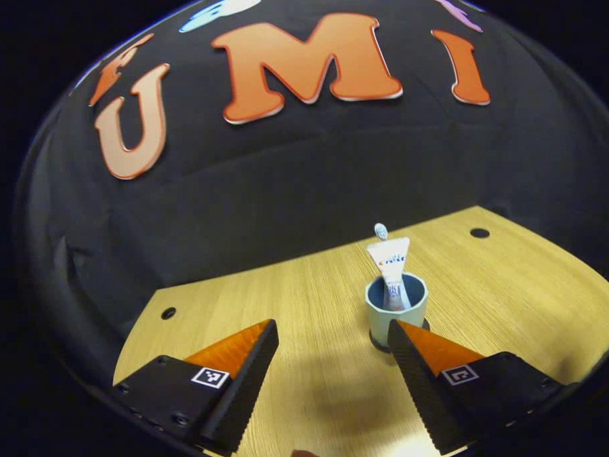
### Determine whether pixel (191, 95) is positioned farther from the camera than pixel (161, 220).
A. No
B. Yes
A

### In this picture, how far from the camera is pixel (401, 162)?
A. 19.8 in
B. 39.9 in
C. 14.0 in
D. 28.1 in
C

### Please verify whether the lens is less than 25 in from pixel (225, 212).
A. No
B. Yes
B

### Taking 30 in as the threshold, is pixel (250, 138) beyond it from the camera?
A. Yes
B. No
B

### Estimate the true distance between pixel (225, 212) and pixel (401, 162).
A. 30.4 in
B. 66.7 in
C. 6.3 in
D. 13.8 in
D

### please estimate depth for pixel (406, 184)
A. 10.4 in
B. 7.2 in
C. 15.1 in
C

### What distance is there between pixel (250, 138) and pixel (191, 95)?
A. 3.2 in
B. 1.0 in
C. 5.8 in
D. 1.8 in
C

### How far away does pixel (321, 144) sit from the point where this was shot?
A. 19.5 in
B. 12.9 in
B

